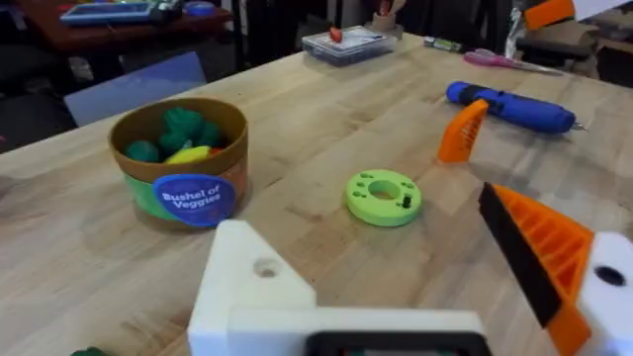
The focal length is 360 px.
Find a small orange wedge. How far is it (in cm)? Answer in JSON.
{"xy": [463, 131], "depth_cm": 48.4}
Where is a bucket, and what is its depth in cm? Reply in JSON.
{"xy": [178, 188], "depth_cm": 33.4}
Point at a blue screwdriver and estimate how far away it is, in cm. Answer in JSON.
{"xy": [509, 107], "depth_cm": 59.7}
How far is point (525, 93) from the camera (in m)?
0.720
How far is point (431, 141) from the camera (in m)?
0.555
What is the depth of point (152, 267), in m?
0.348
